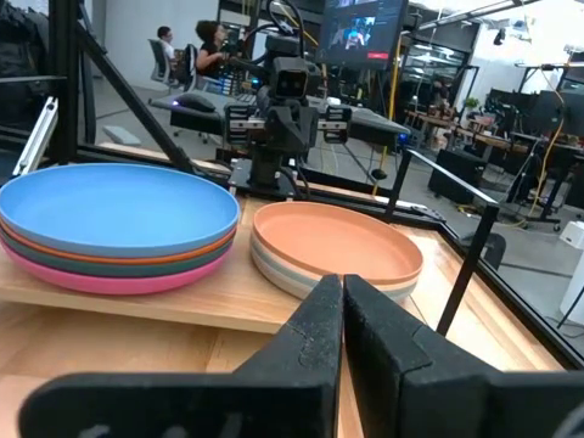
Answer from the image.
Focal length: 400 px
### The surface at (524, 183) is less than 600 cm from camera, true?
Yes.

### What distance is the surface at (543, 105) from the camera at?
378.7 cm.

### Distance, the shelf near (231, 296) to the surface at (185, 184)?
14.6 cm.

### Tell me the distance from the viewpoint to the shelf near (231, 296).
34.4 cm.

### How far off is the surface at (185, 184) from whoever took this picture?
42.7 cm.

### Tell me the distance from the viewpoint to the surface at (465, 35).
432.4 cm.

